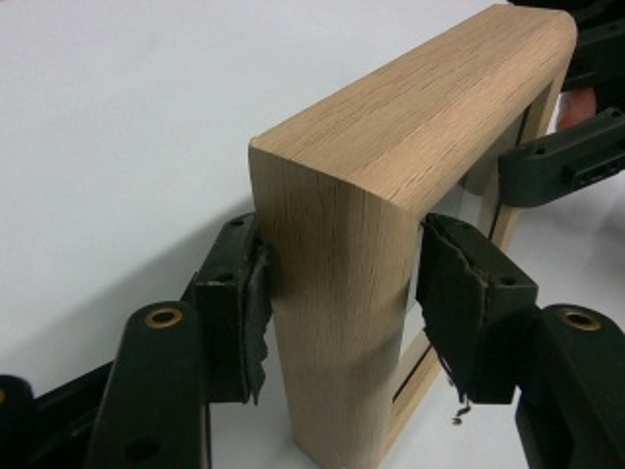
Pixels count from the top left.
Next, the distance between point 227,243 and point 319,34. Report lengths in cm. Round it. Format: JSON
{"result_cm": 28}
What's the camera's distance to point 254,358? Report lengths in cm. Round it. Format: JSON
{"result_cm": 8}
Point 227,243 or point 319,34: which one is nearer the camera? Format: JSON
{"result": "point 227,243"}
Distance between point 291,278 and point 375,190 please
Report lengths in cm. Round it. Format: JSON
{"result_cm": 3}
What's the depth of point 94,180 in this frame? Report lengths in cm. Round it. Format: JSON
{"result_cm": 19}
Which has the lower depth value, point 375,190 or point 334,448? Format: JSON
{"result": "point 375,190"}
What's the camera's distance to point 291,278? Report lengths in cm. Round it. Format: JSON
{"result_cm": 9}
